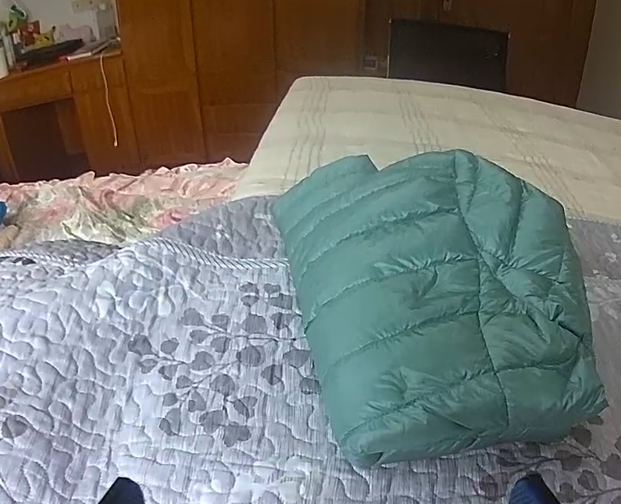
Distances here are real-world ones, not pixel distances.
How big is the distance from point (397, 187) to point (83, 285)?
29.0 cm

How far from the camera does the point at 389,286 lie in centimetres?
33.0

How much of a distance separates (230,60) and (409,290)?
2029 millimetres

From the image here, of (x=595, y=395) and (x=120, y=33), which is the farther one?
(x=120, y=33)

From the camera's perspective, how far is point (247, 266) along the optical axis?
480 millimetres

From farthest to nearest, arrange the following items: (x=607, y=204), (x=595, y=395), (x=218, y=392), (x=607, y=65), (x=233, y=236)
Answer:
(x=607, y=65) > (x=607, y=204) > (x=233, y=236) > (x=218, y=392) > (x=595, y=395)

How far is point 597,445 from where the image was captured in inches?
11.90

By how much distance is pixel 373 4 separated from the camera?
7.017 feet

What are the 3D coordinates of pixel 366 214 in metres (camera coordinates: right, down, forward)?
(0.046, -0.031, 0.395)

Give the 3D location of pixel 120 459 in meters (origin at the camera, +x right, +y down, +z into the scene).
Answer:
(-0.134, 0.138, 0.290)

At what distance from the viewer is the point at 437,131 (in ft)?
2.846

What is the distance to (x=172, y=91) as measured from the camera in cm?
215.5

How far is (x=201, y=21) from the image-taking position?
1966mm

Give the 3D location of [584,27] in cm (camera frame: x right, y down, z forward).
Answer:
(150.6, -136.0, 219.5)

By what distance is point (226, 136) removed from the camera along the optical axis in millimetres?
2288

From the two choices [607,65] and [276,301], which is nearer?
[276,301]

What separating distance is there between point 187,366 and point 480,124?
0.804 meters

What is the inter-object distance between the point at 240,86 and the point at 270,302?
1923 mm

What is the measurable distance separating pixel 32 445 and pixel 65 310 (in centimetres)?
13.6

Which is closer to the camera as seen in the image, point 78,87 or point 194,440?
point 194,440

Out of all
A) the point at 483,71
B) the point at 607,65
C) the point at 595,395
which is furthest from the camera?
the point at 607,65

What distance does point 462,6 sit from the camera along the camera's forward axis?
2.200m

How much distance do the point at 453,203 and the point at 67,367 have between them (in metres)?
0.333
